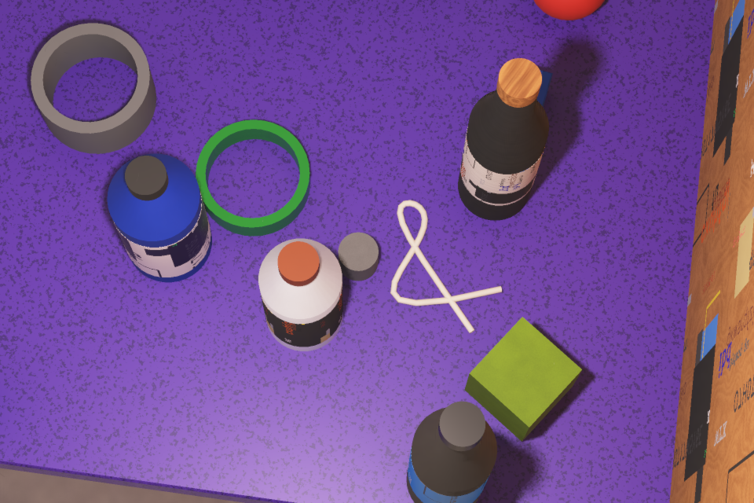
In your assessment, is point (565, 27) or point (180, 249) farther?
point (565, 27)

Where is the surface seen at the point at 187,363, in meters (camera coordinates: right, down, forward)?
(-0.150, 0.089, 1.357)

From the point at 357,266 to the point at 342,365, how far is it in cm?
8.0

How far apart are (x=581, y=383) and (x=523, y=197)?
0.506 ft

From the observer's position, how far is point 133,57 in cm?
137.9

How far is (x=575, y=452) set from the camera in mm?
1340

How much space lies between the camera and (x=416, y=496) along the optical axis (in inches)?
50.81

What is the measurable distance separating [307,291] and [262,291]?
0.131 ft

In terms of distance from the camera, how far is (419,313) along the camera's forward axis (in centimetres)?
137.1

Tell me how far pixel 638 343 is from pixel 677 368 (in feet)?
0.12

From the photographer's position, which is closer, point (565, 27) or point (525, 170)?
point (525, 170)

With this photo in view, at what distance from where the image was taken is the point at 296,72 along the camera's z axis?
142.9 centimetres

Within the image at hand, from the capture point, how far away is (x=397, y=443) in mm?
1341

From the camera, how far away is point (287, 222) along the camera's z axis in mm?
1382

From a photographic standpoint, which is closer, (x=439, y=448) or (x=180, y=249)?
(x=439, y=448)

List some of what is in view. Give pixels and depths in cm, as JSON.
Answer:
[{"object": "block", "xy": [521, 379], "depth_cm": 129.4}]

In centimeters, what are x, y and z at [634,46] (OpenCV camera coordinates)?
(21.6, -17.2, 143.9)

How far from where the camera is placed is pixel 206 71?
1428 millimetres
